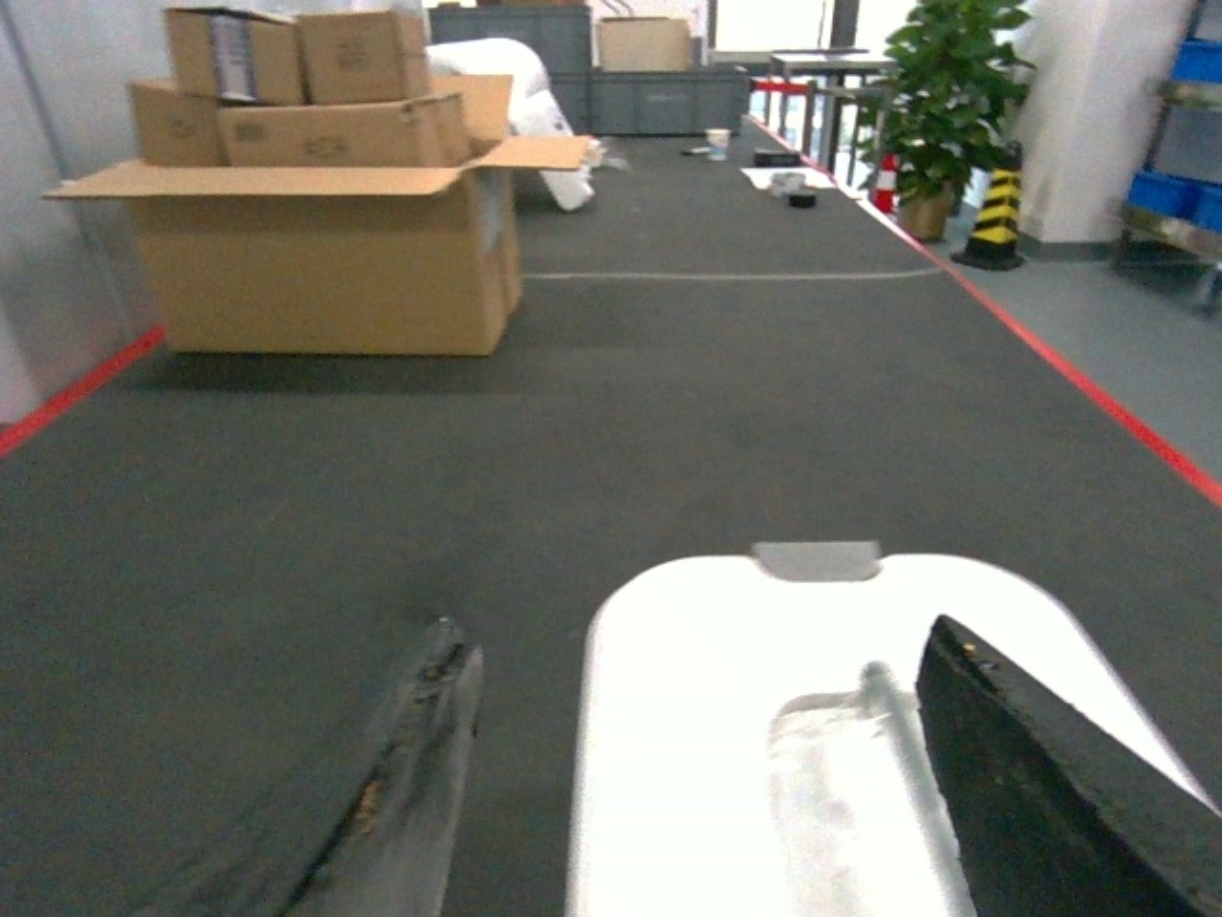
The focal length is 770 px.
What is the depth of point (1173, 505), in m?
0.742
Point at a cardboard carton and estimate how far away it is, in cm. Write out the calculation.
Location: (363, 56)
Edges: (304, 60), (424, 52)
Size in the image = sqrt((424 - 304)^2 + (60 - 52)^2) = 120 px
True size ≈ 14.4 cm
Distance from the camera = focal length * true size / size in the image = 770 * 14.4 / 120 = 92.4 cm
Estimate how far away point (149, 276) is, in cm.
102.0
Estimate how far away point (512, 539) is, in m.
0.706
